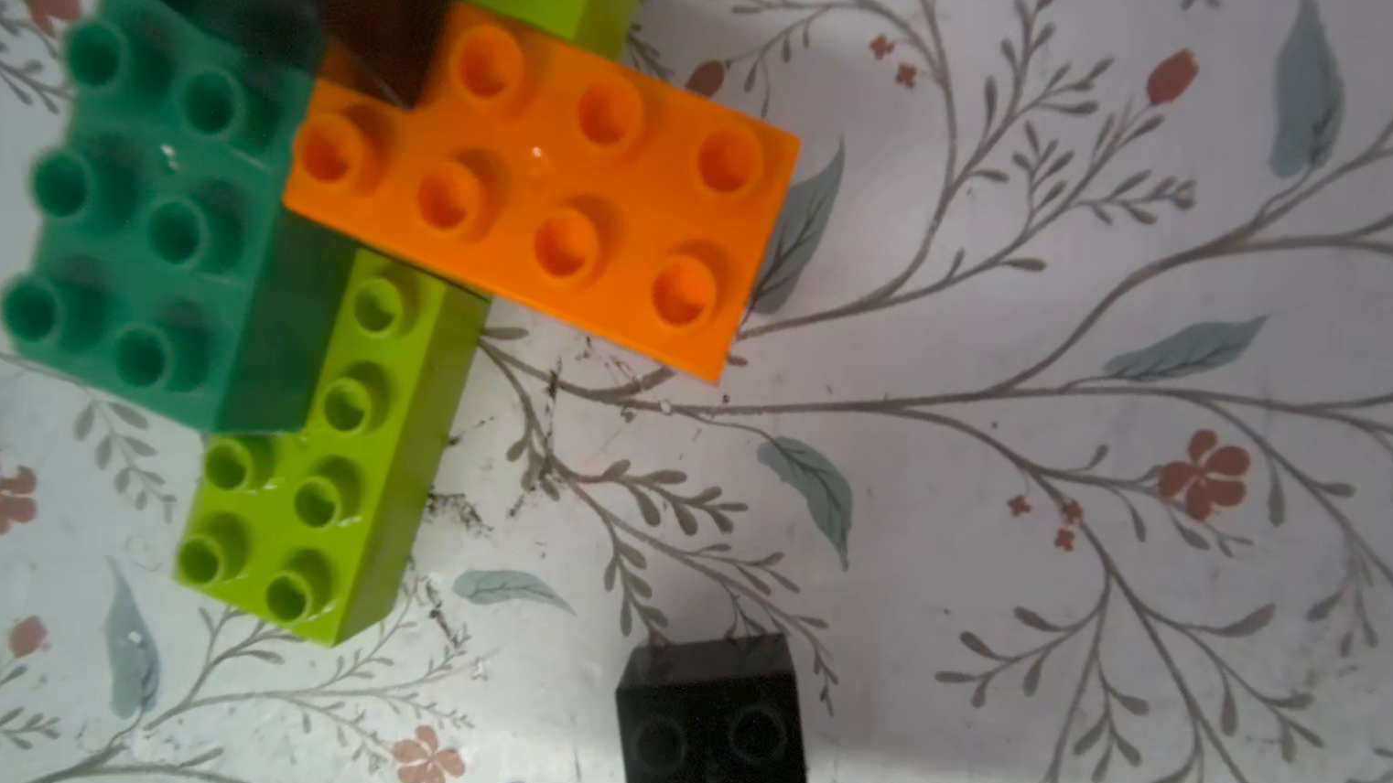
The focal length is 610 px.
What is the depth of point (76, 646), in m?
0.133
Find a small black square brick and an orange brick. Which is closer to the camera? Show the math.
Small black square brick: pixel (705, 697), depth ≈ 10.6 cm
Orange brick: pixel (570, 186), depth ≈ 8.1 cm
Compare the depths: 8.1 < 10.6
Answer: orange brick
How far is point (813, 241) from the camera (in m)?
0.118
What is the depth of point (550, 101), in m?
0.079
